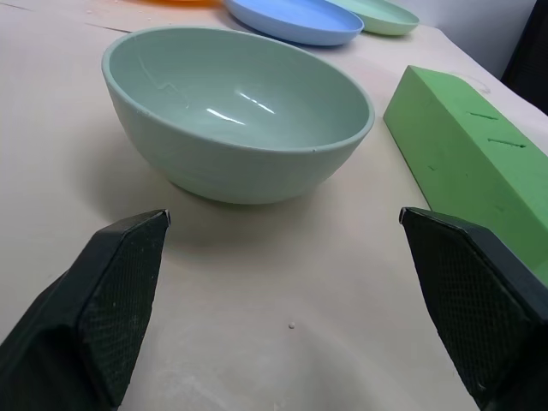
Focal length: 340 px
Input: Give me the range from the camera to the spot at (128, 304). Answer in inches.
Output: 2.8 in
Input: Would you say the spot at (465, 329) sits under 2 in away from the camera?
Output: no
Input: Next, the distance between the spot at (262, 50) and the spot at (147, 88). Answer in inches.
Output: 3.0 in
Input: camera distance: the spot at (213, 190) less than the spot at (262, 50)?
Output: yes
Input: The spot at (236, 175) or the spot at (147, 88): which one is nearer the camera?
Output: the spot at (236, 175)
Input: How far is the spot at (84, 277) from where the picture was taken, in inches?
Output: 2.4 in
